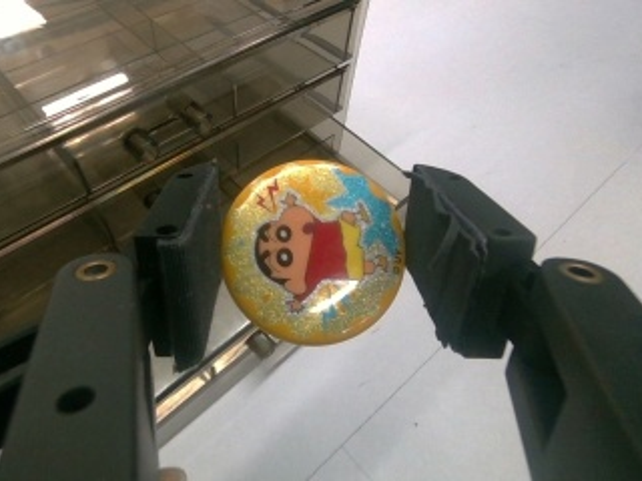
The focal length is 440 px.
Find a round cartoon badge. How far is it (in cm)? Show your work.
Position in the image: (311, 231)
Edge pixels: (313, 161), (313, 343)
Size in pixels = 343 − 161 = 182 px
Real size ≈ 4.4 cm
Depth = focal length × real size ÷ size in pixels = 440 × 4.4 ÷ 182 = 10.6 cm
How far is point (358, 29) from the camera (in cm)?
21.5
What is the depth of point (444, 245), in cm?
9.3
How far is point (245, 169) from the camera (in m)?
0.225
